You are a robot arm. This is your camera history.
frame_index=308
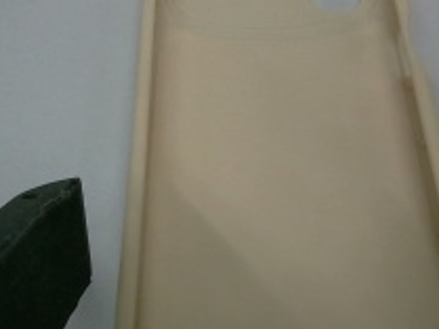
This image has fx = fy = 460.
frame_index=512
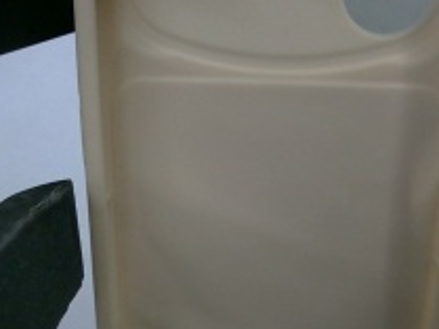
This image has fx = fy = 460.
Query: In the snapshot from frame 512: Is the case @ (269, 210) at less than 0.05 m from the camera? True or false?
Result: False
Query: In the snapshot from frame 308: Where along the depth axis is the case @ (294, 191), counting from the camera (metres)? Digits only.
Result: 0.122
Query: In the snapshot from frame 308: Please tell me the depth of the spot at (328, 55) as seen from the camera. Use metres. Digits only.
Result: 0.141
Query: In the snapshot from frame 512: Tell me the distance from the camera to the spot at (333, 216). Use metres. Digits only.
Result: 0.085
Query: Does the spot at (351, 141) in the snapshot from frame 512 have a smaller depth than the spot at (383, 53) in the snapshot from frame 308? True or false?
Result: True
